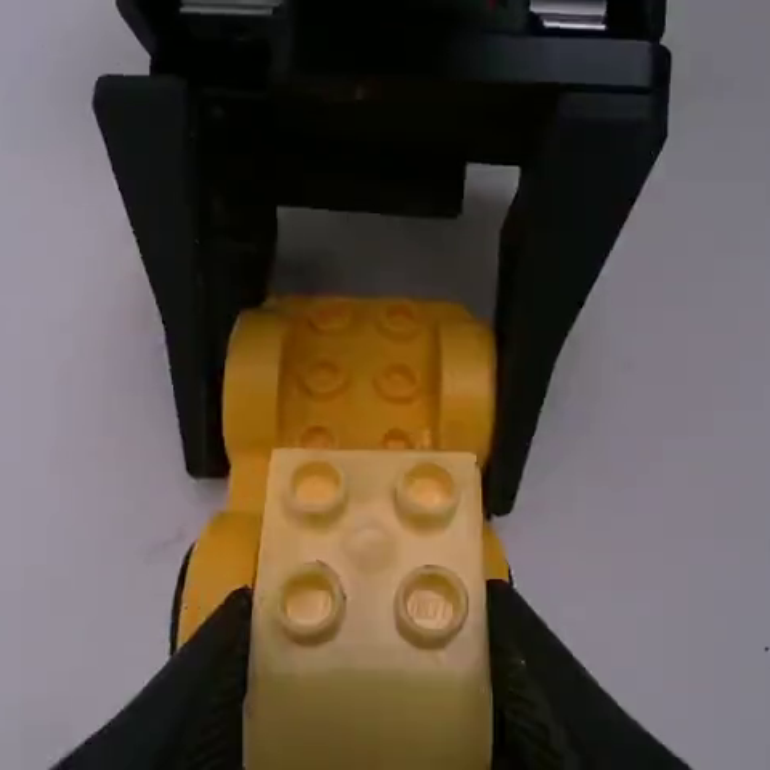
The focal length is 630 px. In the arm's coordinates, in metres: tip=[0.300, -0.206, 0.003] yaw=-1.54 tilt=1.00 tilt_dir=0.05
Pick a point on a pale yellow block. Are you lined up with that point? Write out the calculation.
Pale yellow block: pixel (371, 538)
Spot straight below the gripper: (371, 618)
Error right in the picture ≈ 0.000 m
Error up in the picture ≈ 0.009 m
Picture right, in the arm's axes = (cos(yaw), sin(yaw)) = (cos(-1.54), sin(-1.54)) = (0.031, -1.000)
Picture up, in the arm's axes = (-sin(yaw), cos(yaw)) = (1.000, 0.031)
Move = error right × picture right + error up × picture up = 0.000 × (0.031, -1.000) + 0.009 × (1.000, 0.031) = (0.009, 0.000) m
New position = tip + move = (0.300, -0.206) + (0.009, 0.000) = (0.309, -0.206) m
Length of the move = √(0.009² + 0.000²) = 0.009 m
Lined up (within 0.02 m)? 0.009 < 0.02, so yes
